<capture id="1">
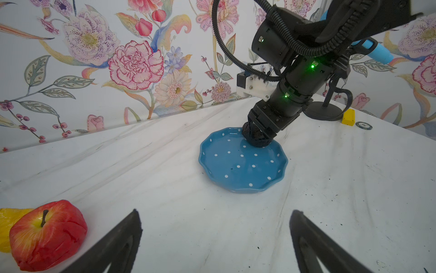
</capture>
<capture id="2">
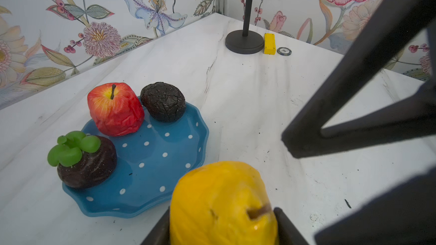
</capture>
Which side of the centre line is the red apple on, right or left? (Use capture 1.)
Left.

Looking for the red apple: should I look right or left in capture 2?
Left.

